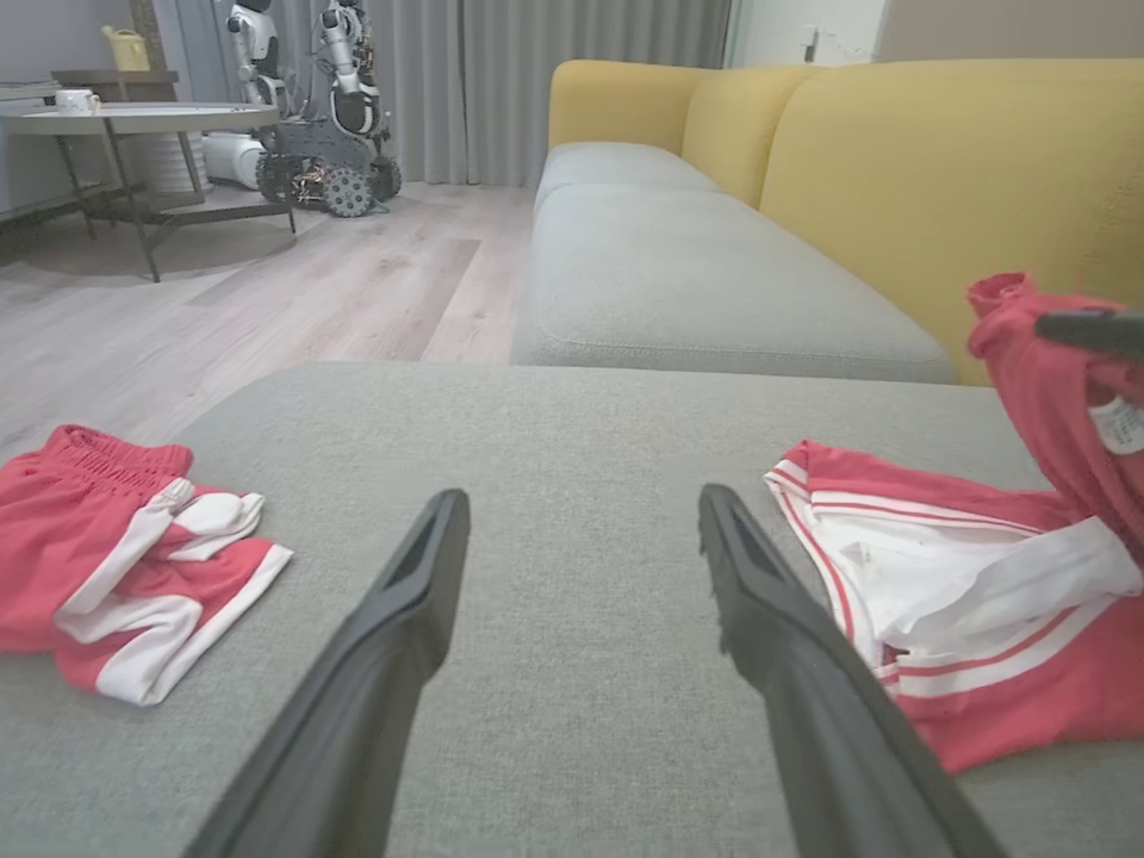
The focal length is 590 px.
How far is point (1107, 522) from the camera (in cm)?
26.7
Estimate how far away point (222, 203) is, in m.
2.64
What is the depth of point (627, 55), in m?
3.17
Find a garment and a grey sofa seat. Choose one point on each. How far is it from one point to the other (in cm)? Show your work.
Garment: at (95, 564), depth ≈ 24.8 cm
Grey sofa seat: at (588, 752), depth ≈ 23.4 cm
Offset in the image plane ≈ 22.6 cm
Depth offset = 24.8 - 23.4 = 1.4 cm
Distance = √(offset in the image plane² + depth offset²) = √(22.6² + 1.4²) = 22.6 cm
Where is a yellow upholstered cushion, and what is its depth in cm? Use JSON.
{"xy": [741, 97], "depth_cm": 179.5}
